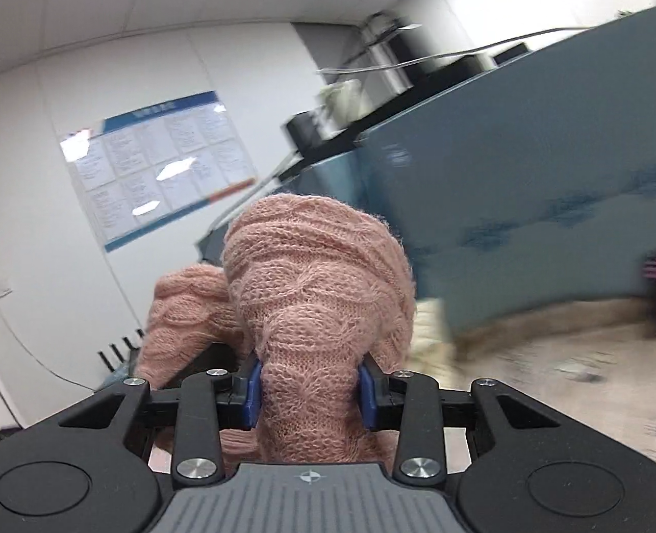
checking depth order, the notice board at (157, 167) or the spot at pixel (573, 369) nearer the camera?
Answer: spot at pixel (573, 369)
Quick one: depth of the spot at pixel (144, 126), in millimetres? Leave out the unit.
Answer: 2139
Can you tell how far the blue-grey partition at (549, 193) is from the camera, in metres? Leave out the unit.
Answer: 0.284
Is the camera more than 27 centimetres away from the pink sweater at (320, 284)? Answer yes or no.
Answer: no
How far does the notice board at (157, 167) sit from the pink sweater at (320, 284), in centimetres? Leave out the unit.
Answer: 240.2
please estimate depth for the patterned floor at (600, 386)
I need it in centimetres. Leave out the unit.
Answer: 24.1
